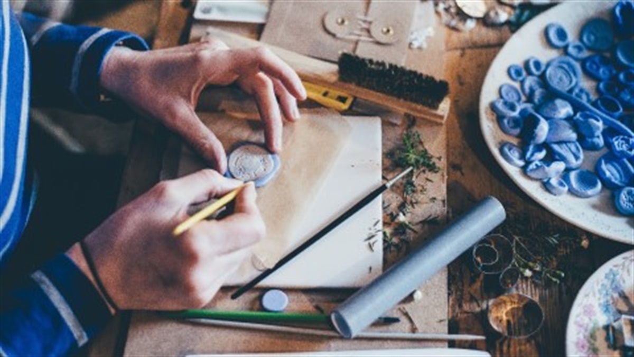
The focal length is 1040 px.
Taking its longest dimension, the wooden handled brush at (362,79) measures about 21.2 centimeters.
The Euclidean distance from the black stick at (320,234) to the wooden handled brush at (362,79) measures 14.6 centimeters.
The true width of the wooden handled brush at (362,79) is 3.2 centimeters.
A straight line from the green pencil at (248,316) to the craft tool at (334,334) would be 6.6 centimeters long.
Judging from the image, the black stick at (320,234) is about 17.5 centimeters long.
